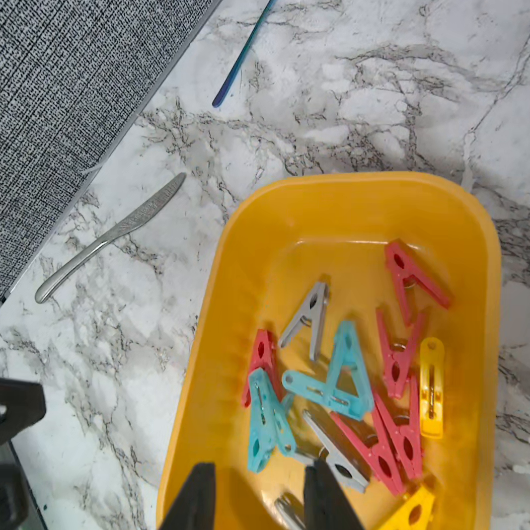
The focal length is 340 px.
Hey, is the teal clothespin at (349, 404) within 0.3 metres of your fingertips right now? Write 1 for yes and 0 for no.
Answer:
1
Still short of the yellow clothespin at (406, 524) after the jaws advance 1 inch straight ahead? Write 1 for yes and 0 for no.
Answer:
1
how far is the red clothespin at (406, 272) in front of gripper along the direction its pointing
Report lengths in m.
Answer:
0.152 metres
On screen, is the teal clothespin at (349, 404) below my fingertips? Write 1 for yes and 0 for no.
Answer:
0
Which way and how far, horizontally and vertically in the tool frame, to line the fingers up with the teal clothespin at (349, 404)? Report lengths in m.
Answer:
right by 0.059 metres; down by 0.074 metres
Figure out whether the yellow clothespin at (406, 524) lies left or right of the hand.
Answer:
right
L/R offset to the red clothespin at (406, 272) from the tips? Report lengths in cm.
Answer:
right by 10.0 centimetres
